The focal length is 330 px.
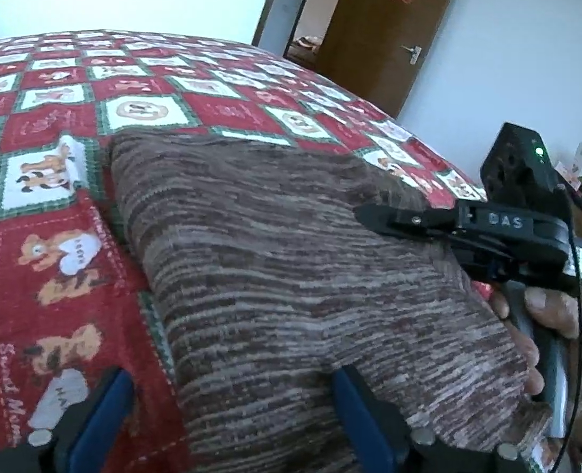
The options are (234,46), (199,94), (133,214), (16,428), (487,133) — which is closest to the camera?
(16,428)

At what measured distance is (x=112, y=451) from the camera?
78 millimetres

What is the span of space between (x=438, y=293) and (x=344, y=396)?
11.1 cm

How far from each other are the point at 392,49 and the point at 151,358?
2.645 m

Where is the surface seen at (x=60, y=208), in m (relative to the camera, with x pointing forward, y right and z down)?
(0.155, -0.131, -0.021)

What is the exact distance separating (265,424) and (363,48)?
282.5cm

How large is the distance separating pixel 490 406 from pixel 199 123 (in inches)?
12.36

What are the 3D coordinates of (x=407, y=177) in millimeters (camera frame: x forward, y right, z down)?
(416, 159, -81)

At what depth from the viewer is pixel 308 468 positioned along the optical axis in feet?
0.266

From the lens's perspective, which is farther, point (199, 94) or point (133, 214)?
point (199, 94)

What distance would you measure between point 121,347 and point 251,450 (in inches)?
2.64

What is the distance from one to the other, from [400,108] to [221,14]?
1394 millimetres

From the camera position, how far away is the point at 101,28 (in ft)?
4.505

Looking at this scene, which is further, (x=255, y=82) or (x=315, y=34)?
(x=315, y=34)

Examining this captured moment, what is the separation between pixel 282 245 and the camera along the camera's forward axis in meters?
0.149

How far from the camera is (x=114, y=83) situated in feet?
1.095

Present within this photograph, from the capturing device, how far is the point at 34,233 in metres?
0.134

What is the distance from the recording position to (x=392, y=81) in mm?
2189

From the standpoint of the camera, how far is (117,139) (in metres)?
0.177

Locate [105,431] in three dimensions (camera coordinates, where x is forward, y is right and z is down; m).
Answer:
(0.068, -0.051, 0.054)

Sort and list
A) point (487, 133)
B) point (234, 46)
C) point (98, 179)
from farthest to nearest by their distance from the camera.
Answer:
1. point (487, 133)
2. point (234, 46)
3. point (98, 179)

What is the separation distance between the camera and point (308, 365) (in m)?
0.105

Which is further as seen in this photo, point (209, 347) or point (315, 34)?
point (315, 34)
